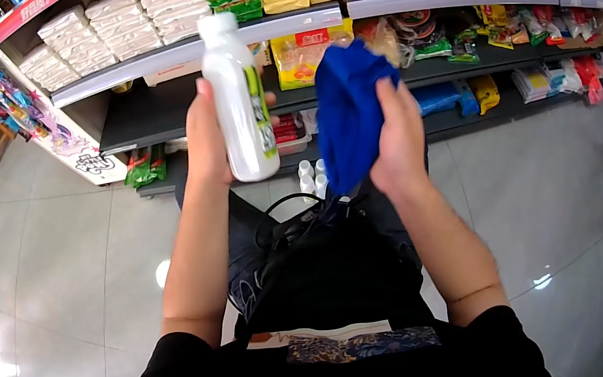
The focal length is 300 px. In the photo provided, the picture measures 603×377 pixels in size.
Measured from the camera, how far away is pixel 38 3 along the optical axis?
0.339 m

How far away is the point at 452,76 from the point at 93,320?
68.09 inches

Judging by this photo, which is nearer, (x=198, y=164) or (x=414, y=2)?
(x=198, y=164)

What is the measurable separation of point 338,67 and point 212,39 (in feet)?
0.437

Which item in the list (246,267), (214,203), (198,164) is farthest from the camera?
(246,267)

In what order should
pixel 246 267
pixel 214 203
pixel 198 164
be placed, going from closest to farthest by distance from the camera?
pixel 198 164 < pixel 214 203 < pixel 246 267

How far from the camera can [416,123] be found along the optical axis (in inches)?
11.03

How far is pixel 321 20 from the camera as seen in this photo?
0.596 metres

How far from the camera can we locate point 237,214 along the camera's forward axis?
2.202 feet

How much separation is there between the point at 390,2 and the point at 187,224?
65.5 cm

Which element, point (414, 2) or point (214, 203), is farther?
point (414, 2)

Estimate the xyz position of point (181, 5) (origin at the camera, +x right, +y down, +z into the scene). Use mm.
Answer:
(-247, -393, 510)

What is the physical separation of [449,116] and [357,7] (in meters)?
0.625

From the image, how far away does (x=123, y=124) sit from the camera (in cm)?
144.1

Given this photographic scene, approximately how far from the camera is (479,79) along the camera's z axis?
105.0 cm

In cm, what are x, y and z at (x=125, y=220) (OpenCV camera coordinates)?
(-78.3, 17.3, 117.6)

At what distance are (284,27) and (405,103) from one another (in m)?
0.433

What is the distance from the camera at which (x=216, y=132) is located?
0.298 metres

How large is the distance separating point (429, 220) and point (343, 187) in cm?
10.6

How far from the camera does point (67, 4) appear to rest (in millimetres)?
433

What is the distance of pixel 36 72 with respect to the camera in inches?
20.31

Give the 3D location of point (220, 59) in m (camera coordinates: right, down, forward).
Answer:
(-0.078, -0.127, 0.265)
